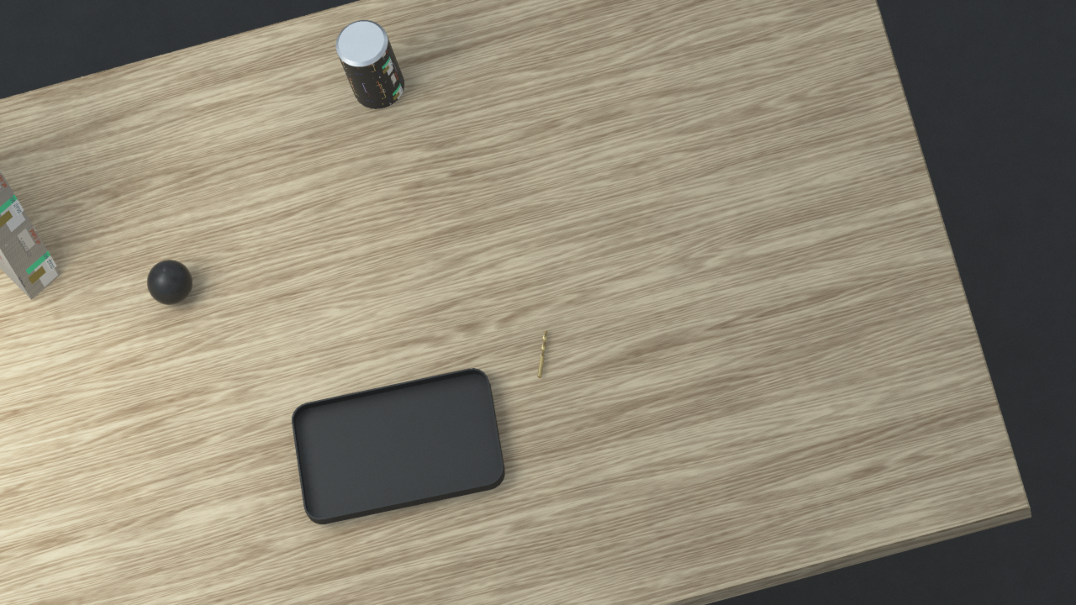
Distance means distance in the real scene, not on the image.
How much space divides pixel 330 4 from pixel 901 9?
0.839 meters

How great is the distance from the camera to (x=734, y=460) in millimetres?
5035

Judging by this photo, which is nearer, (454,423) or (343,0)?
(454,423)

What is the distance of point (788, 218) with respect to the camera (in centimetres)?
516.2

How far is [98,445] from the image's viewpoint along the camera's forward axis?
517.5 cm

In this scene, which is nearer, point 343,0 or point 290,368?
point 290,368

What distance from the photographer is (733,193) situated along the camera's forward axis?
518.8cm

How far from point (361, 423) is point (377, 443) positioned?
3.5 centimetres

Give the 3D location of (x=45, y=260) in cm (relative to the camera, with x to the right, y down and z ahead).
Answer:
(-61.4, -5.2, 523.8)

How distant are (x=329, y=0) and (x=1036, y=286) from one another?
3.747ft

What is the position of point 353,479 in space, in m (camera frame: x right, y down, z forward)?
(-0.224, 0.215, 5.098)

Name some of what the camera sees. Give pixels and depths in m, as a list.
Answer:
- tray [398, 446]: 5.108 m
- ball [169, 281]: 5.196 m

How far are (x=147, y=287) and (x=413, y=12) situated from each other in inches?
19.81

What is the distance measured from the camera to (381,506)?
199.36 inches

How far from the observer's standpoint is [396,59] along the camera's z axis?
5.280 m

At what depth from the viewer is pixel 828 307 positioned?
5101mm

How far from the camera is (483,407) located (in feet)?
16.772
